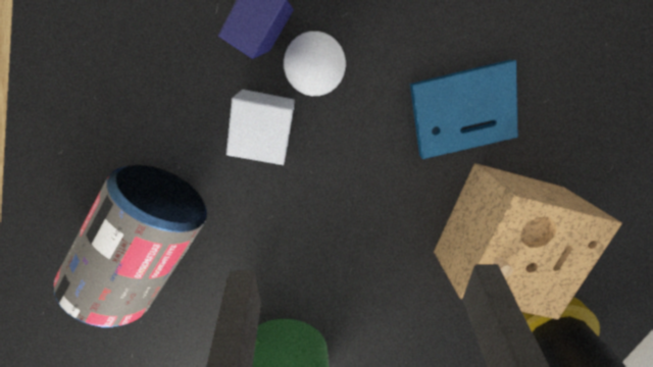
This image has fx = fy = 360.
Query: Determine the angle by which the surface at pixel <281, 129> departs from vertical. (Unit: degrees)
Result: 90 deg
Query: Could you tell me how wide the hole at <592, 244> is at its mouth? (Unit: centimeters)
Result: 0.7 cm
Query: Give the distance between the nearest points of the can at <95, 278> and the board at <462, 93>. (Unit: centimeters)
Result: 18.0 cm
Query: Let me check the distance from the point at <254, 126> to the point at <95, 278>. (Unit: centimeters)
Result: 15.5 cm
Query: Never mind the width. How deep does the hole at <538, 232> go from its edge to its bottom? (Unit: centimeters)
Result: 0.8 cm
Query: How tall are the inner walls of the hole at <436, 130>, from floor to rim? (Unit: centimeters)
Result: 0.6 cm
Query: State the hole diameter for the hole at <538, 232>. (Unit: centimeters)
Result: 2.6 cm
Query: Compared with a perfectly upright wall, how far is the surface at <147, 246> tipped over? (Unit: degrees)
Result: 71 deg
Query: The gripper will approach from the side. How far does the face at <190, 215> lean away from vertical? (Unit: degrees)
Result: 0 deg
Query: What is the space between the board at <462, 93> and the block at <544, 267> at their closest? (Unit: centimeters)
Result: 1.9 cm
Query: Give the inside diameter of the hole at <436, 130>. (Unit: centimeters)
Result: 0.7 cm
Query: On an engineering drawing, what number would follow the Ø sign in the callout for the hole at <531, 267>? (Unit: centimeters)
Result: 0.9 cm
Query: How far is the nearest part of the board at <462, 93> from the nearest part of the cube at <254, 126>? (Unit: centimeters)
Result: 9.1 cm
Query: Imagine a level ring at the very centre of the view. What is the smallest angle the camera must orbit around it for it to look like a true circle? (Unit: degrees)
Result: 23 deg
